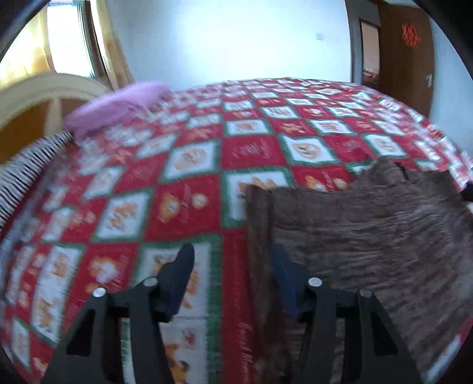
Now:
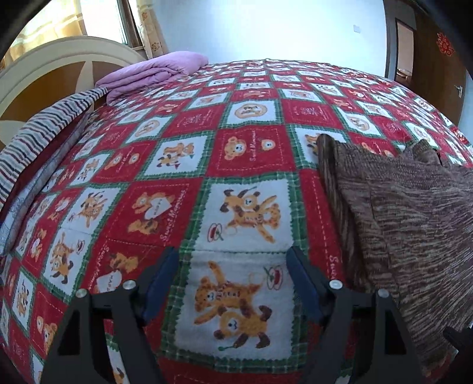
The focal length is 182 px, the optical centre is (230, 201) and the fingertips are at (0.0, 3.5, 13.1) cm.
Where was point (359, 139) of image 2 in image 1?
[305, 173]
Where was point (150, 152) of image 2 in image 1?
[103, 211]
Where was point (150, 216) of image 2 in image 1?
[101, 280]
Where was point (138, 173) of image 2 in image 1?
[93, 234]
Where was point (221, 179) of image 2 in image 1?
[155, 245]
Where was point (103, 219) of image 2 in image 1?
[68, 280]
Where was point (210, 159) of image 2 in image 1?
[147, 222]
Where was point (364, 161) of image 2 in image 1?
[306, 203]
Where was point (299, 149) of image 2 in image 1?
[227, 203]
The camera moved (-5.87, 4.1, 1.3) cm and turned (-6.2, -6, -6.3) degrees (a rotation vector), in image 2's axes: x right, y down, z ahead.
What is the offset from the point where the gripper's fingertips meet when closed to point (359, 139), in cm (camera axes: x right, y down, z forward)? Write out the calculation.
Match in image 1: (305, 173)
Lens distortion: too large to triangulate
Estimated depth ≈ 20.4 cm
Right of the camera ≈ 18.8 cm
Down from the camera ≈ -9.0 cm
From the fingertips = (right, down, depth) - fingertips = (18.8, -9.0, 20.4) - (0.0, 3.5, 13.1) = (18.8, -12.5, 7.3) cm
Would the fingertips close on that exact spot? no
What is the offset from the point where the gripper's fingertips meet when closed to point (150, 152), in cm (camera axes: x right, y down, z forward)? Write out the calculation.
Match in image 1: (103, 211)
Lens distortion: too large to triangulate
Estimated depth ≈ 24.0 cm
Right of the camera ≈ -11.7 cm
Down from the camera ≈ -7.2 cm
From the fingertips = (right, down, depth) - fingertips = (-11.7, -7.2, 24.0) - (0.0, 3.5, 13.1) = (-11.7, -10.7, 10.9) cm
Would the fingertips close on that exact spot? no
